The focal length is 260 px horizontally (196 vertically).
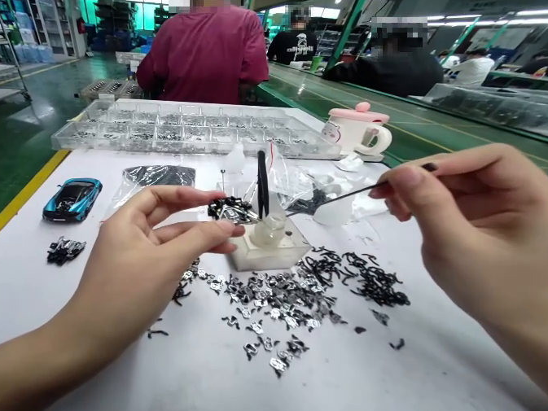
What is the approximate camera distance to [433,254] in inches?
6.71

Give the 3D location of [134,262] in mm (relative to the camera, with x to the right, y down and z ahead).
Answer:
(-68, 39, 117)

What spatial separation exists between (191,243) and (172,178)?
24.3cm

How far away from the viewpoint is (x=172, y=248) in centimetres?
12.5

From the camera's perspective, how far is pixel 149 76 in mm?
981

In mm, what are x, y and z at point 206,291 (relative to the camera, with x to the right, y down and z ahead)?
(-59, 100, 228)

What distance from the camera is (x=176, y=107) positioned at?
602 millimetres

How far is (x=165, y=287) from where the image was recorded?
11.8cm

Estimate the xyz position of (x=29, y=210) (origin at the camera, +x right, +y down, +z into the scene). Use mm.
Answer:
(-273, 12, 228)

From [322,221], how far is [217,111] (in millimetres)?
476

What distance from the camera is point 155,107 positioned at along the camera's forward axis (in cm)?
57.9

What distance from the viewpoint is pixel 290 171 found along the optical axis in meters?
0.388

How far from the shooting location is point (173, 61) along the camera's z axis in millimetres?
906

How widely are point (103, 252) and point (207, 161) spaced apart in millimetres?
348

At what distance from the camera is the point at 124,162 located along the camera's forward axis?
361mm

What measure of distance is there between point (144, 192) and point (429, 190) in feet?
0.508
